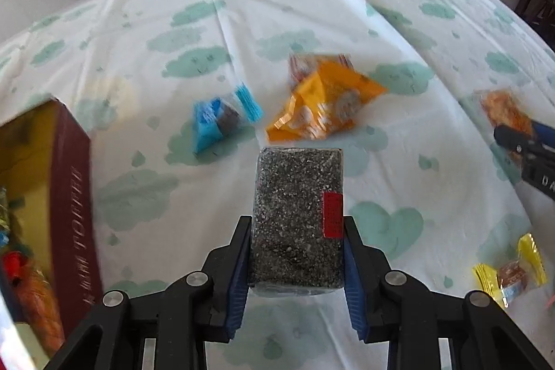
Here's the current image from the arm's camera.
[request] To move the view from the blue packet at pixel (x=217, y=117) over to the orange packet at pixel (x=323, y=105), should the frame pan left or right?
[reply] right
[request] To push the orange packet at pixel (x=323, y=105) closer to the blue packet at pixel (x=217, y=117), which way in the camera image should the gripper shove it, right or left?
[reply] left
